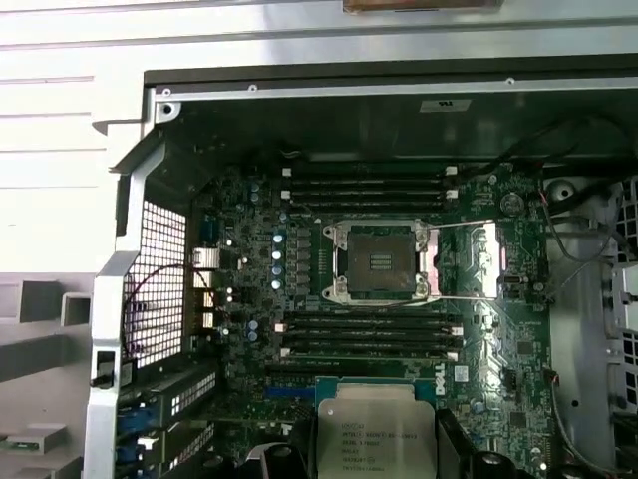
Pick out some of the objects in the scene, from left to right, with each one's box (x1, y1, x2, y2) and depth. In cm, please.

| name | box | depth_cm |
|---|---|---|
| gray plastic part | [0, 280, 63, 324] | 35.0 |
| gray plastic part | [6, 424, 67, 455] | 35.0 |
| gray plastic part | [61, 292, 92, 327] | 35.1 |
| green motherboard | [192, 162, 553, 476] | 34.3 |
| black RAM slot | [265, 363, 371, 377] | 34.5 |
| black RAM slot | [282, 335, 463, 351] | 33.9 |
| black RAM slot | [283, 329, 451, 346] | 33.8 |
| black RAM slot | [284, 319, 462, 332] | 34.3 |
| black RAM slot | [284, 309, 462, 323] | 34.1 |
| black RAM slot | [288, 342, 460, 360] | 34.2 |
| black RAM slot | [290, 202, 445, 215] | 34.4 |
| black RAM slot | [291, 183, 445, 199] | 35.6 |
| black RAM slot | [291, 165, 444, 186] | 35.6 |
| black RAM slot | [292, 192, 444, 208] | 35.5 |
| black RAM slot | [301, 196, 443, 209] | 35.5 |
| metal CPU socket | [347, 233, 417, 293] | 34.6 |

